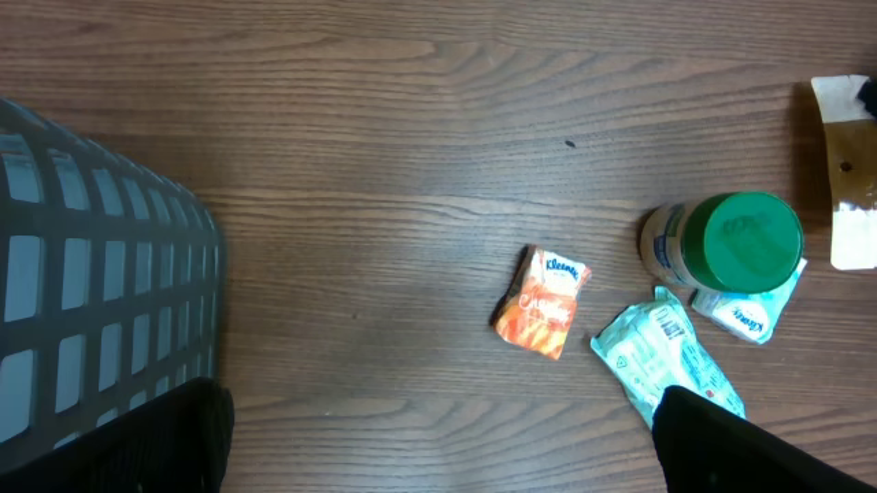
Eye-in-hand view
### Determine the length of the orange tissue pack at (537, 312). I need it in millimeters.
around 72 mm

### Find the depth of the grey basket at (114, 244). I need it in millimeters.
Its depth is about 192 mm.

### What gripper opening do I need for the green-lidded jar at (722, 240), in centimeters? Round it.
6 cm, roughly.

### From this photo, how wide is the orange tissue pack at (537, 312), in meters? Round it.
That'd be about 0.05 m.

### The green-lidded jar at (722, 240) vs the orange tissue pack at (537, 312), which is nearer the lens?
The closer one is the green-lidded jar.

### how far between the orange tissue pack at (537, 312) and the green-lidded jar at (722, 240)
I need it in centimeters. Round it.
Around 13 cm, point to point.

